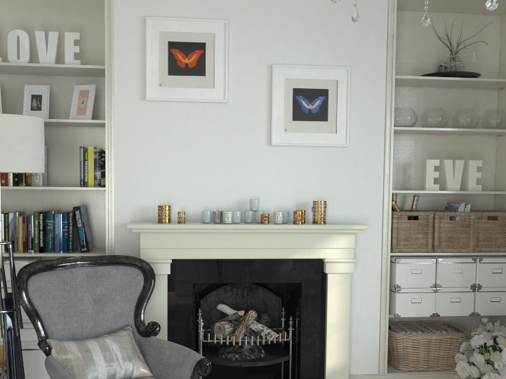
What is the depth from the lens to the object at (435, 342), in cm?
427.4
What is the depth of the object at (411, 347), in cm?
425.3
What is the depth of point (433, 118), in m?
4.09
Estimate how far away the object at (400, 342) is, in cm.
425.2
